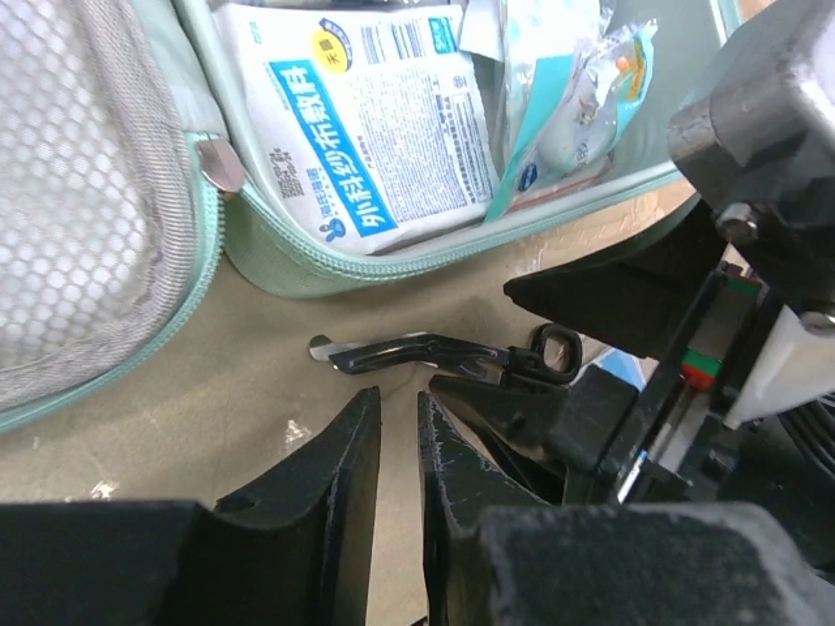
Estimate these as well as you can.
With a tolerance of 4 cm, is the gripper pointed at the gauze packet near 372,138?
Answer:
yes
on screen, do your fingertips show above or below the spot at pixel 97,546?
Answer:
above
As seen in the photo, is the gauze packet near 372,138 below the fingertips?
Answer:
no
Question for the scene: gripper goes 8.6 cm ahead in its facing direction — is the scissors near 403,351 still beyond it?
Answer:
no
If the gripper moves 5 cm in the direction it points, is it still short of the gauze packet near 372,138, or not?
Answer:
yes
